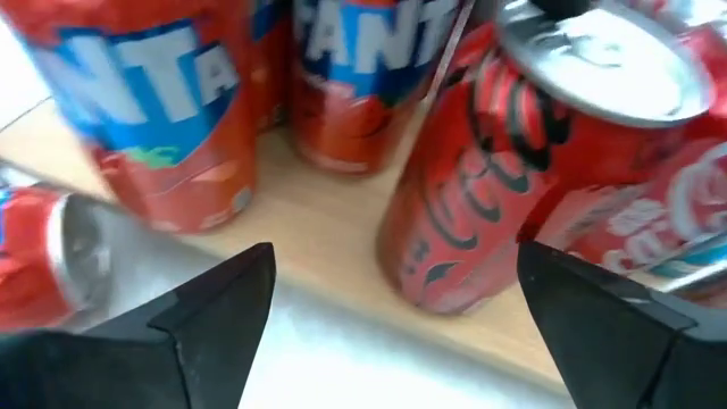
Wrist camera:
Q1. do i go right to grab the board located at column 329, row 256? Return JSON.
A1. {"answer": false}

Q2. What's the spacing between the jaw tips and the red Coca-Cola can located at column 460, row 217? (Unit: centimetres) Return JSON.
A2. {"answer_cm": 3.0}

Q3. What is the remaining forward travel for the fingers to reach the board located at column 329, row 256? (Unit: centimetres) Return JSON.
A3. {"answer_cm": 7.1}

